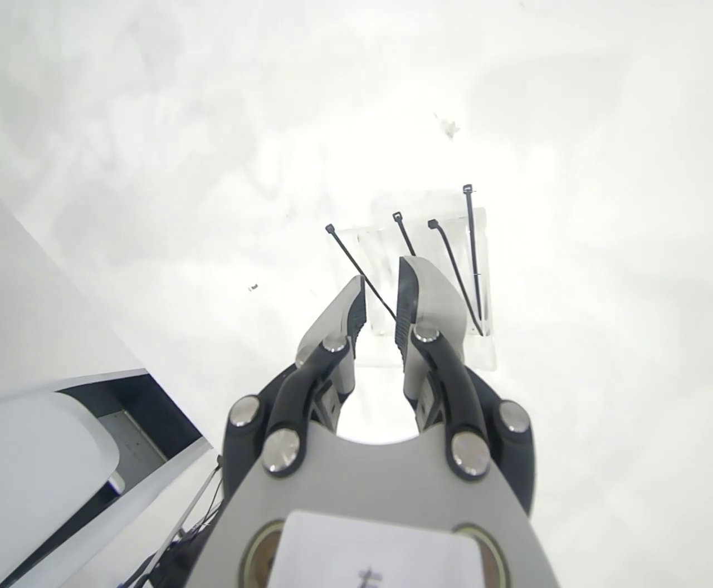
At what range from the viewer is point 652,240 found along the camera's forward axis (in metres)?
0.142

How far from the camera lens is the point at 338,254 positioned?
0.200m

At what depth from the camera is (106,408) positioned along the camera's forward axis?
1.754 feet

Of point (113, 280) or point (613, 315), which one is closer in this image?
point (613, 315)

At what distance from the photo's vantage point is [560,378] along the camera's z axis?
0.170 meters

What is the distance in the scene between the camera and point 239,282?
235 millimetres

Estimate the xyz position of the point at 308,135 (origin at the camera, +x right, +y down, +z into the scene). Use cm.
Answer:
(-5.2, -10.6, 18.8)

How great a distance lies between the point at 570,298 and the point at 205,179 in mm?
303

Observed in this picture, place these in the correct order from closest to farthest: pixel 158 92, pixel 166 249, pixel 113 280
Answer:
pixel 158 92 → pixel 166 249 → pixel 113 280

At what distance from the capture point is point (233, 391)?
26.8cm

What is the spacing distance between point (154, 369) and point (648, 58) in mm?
501

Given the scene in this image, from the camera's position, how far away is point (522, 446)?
6.3 cm

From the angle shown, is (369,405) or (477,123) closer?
(477,123)

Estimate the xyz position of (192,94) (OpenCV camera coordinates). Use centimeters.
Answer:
(-15.6, -15.2, 20.9)

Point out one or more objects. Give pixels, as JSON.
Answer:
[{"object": "clear plastic sheet", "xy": [479, 351]}]

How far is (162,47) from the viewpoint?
0.208 m

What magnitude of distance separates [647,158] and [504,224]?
0.077 m

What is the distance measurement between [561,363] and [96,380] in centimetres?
64.2
